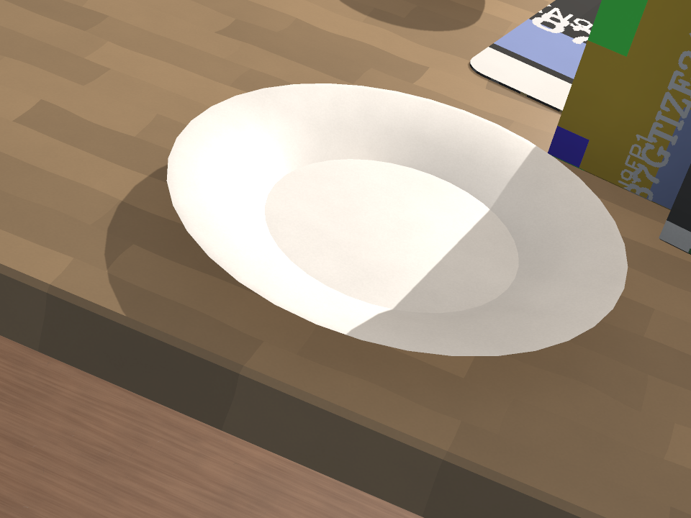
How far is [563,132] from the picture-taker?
54.2cm

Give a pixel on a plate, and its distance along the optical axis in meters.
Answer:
[396,219], 0.480 meters

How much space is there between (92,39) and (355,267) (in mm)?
175

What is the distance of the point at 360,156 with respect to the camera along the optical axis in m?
0.51

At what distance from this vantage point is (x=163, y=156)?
0.49 metres

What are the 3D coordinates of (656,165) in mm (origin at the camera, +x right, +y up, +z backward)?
(125, 37, -528)

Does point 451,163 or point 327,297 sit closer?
point 327,297

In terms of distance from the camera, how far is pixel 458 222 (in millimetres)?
487

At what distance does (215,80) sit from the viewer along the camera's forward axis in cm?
54.3

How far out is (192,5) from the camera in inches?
23.43

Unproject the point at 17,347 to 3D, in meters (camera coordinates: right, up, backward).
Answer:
(-0.327, -0.088, -1.313)

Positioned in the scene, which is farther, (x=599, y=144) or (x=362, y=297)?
(x=599, y=144)

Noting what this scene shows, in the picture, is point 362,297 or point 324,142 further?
point 324,142

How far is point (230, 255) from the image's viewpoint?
42.2 cm

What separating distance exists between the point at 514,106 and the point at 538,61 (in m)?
0.05

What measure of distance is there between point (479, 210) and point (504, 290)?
0.162 ft

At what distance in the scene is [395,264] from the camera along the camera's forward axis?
0.46 metres

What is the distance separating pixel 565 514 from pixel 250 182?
16.7 cm
